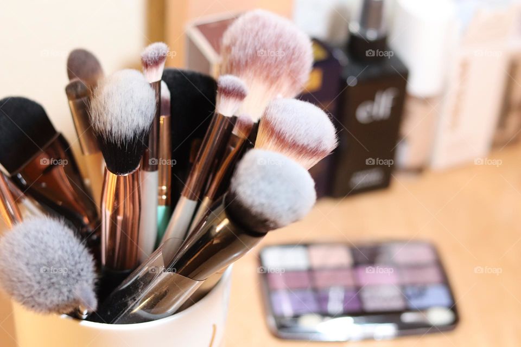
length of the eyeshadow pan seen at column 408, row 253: 1.4 inches
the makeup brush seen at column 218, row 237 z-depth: 16.0 inches
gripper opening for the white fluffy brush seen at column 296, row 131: 1.4 inches
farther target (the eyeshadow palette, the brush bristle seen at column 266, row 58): the eyeshadow palette
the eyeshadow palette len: 4.7 inches
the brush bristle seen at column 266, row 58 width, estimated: 1.8 inches
